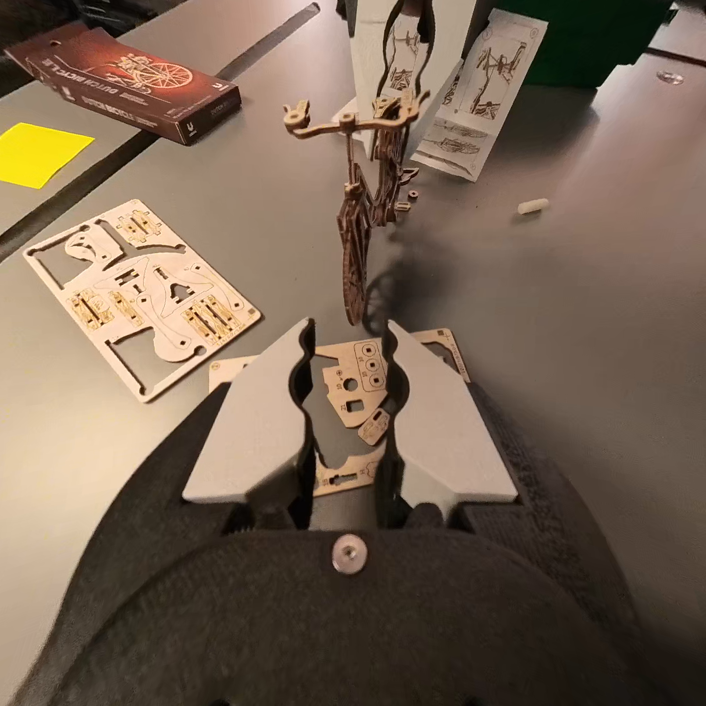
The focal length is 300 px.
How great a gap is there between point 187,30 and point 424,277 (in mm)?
489

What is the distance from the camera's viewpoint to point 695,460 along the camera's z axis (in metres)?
0.186

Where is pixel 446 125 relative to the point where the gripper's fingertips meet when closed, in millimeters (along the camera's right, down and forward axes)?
(103, -235, 174)

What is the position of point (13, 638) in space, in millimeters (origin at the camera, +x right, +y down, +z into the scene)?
(-150, 126, 131)

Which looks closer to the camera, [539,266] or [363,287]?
[363,287]

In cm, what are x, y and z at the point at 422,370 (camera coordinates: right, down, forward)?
(2.3, 0.6, 10.0)

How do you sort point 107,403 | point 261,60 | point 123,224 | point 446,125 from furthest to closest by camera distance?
point 261,60
point 446,125
point 123,224
point 107,403

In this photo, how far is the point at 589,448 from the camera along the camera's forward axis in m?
0.185

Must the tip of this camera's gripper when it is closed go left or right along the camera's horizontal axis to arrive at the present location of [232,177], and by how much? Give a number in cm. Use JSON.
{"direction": "left", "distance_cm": 11.1}

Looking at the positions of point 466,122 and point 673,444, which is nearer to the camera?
point 673,444

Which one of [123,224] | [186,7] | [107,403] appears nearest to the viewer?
[107,403]

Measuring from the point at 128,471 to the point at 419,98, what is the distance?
0.257 metres

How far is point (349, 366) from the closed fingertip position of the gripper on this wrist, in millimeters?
52

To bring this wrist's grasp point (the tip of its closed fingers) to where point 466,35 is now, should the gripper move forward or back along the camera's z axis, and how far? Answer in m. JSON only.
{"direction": "forward", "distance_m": 0.022}

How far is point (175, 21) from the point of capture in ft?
1.327

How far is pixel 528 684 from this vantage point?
0.038 m

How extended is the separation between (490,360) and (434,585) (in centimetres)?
18.5

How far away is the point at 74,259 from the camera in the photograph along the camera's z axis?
0.224 meters

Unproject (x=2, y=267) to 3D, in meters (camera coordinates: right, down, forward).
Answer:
(-0.255, -0.062, 0.215)

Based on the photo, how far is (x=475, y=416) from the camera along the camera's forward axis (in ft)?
0.270

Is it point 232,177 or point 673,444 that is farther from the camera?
point 232,177

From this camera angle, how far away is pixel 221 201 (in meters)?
0.261

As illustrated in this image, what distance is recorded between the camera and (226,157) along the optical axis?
28.7cm

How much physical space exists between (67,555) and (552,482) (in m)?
0.212

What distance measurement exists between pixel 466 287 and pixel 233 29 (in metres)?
0.496

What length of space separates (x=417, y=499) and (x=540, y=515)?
0.025m

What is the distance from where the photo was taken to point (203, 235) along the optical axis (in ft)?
0.792
